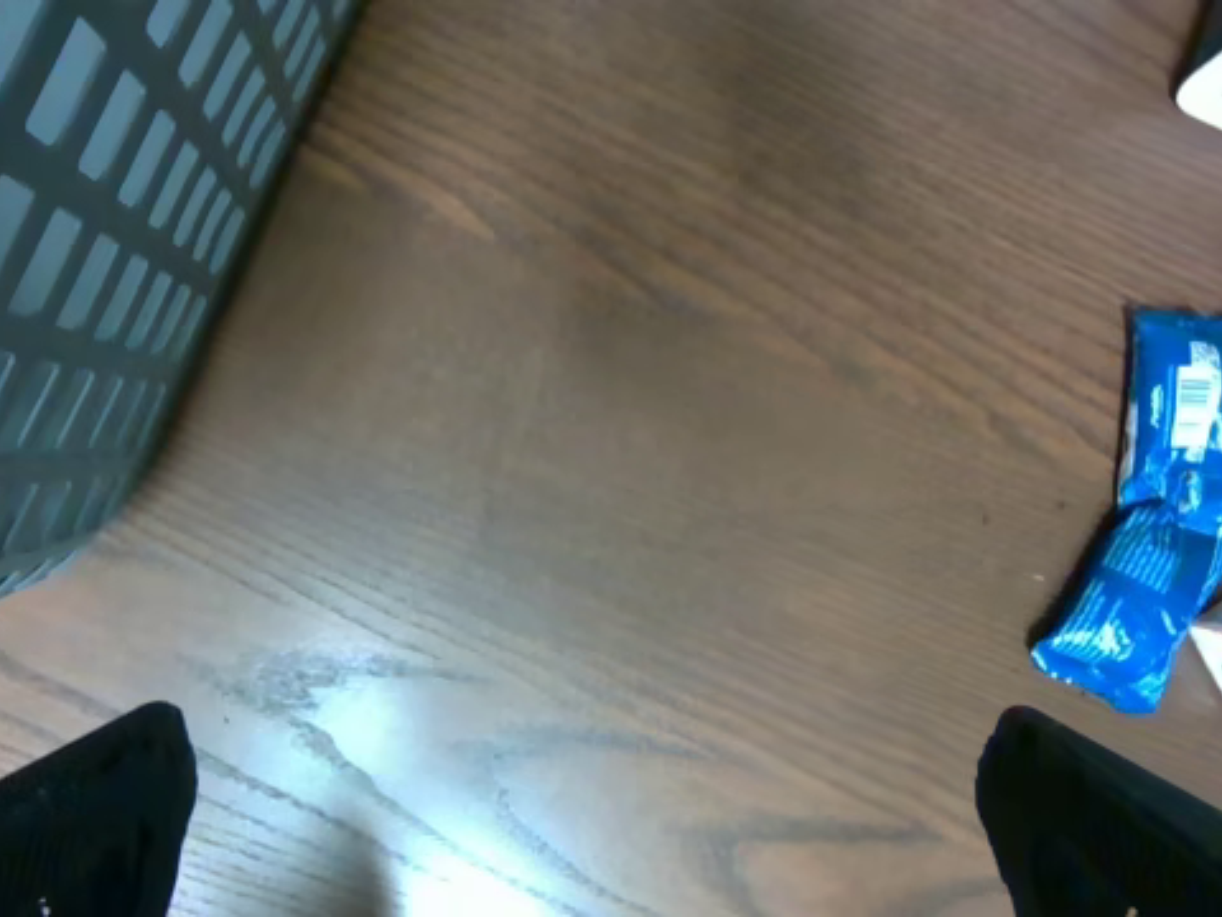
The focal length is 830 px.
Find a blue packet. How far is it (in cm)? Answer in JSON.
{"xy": [1172, 546], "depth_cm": 37.0}
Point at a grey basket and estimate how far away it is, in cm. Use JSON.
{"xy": [24, 149], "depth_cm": 17.6}
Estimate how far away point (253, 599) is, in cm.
35.4
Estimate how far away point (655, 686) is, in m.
0.370
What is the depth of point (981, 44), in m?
0.389
